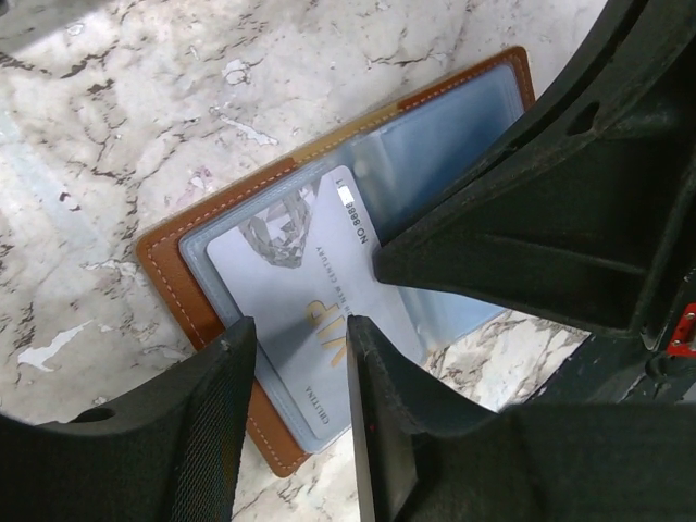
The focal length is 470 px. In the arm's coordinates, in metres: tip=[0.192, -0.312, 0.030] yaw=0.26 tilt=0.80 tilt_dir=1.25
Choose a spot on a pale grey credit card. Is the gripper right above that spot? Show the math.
Pale grey credit card: pixel (291, 256)
Going straight down, the gripper lands at: (284, 314)
Gap right in the image ≈ 0.003 m
Gap up in the image ≈ 0.020 m
Image right, in the arm's axes = (cos(yaw), sin(yaw)) = (cos(0.26), sin(0.26)) = (0.966, 0.257)
Image up, in the arm's axes = (-sin(yaw), cos(yaw)) = (-0.257, 0.966)
Move = gap right * image right + gap up * image up = 0.003 * (0.966, 0.257) + 0.020 * (-0.257, 0.966) = (-0.002, 0.020) m
Goal = tip + move = (0.192, -0.312) + (-0.002, 0.020) = (0.190, -0.292) m
Length of the move = sqrt((-0.002)^2 + 0.020^2) = 0.02010 m
Lined up (within 0.02 m)? 0.02010 >= 0.02, so no
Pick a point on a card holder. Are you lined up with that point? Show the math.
Card holder: pixel (449, 138)
Going straight down, the gripper lands at: (284, 314)
Gap right in the image ≈ 0.068 m
Gap up in the image ≈ 0.058 m
Image right, in the arm's axes = (cos(yaw), sin(yaw)) = (cos(0.26), sin(0.26)) = (0.966, 0.257)
Image up, in the arm's axes = (-sin(yaw), cos(yaw)) = (-0.257, 0.966)
Move = gap right * image right + gap up * image up = 0.068 * (0.966, 0.257) + 0.058 * (-0.257, 0.966) = (0.051, 0.074) m
Goal = tip + move = (0.192, -0.312) + (0.051, 0.074) = (0.243, -0.238) m
Length of the move = sqrt(0.051^2 + 0.074^2) = 0.090 m
Lined up (within 0.02 m)? 0.090 >= 0.02, so no
